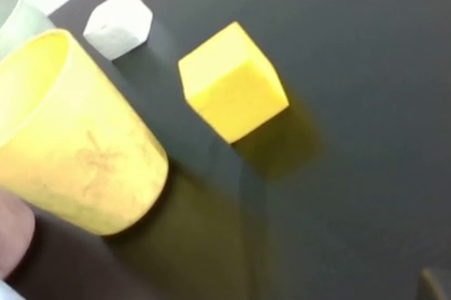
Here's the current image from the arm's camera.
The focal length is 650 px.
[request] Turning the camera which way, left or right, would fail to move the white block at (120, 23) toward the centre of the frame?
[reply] right
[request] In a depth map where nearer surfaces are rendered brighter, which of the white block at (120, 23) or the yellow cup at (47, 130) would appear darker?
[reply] the white block
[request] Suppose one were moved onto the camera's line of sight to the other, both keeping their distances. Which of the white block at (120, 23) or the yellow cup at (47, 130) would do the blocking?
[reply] the yellow cup
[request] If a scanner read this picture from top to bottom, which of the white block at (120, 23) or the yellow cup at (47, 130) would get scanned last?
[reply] the yellow cup
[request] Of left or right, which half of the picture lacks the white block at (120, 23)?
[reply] right
